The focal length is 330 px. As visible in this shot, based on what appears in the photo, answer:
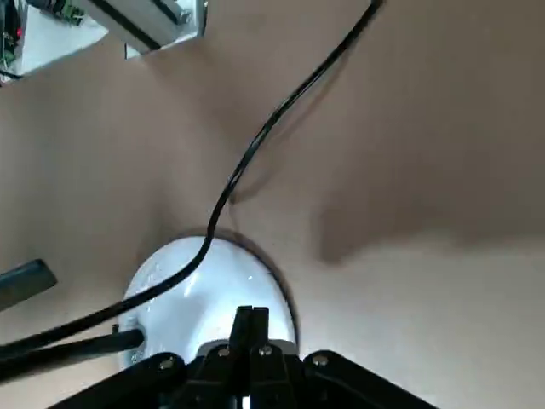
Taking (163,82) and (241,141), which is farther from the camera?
(163,82)

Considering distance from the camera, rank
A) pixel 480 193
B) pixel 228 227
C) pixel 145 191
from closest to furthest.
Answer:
1. pixel 480 193
2. pixel 228 227
3. pixel 145 191

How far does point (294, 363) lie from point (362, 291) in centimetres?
10.0

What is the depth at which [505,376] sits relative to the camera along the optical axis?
163mm

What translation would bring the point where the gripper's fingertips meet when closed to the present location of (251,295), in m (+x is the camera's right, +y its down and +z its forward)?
(-0.005, 0.002, 0.055)

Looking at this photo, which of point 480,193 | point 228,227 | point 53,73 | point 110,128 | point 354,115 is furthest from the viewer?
point 53,73

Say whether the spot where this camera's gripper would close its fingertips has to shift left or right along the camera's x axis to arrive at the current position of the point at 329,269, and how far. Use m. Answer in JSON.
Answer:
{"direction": "right", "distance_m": 0.043}

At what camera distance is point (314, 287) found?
20.6 cm

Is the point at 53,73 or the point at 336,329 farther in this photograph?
the point at 53,73

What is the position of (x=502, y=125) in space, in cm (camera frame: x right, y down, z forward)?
(12.5, -4.4, 17.9)

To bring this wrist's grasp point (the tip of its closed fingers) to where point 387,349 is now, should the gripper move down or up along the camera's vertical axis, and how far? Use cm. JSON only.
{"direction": "down", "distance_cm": 2.7}

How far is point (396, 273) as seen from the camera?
7.44 inches

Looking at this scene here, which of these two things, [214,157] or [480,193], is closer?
[480,193]

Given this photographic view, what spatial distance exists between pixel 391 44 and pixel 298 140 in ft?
0.275

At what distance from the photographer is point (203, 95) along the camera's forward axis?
0.260 m

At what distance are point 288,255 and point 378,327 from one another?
6.9 centimetres

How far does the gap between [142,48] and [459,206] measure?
0.269m

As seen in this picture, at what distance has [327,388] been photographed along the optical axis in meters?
0.096

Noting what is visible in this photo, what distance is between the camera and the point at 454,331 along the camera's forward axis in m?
0.174

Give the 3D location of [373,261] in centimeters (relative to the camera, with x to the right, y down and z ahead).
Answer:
(5.9, 3.3, 19.5)

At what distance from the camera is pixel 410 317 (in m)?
0.183

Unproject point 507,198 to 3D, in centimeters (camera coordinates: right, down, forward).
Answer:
(12.4, -0.4, 17.3)

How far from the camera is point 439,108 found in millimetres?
192

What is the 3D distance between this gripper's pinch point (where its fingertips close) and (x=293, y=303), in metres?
0.058

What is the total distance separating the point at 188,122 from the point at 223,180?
6.0 centimetres

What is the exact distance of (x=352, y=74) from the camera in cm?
21.6

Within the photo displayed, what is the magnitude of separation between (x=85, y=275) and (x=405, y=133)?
277mm
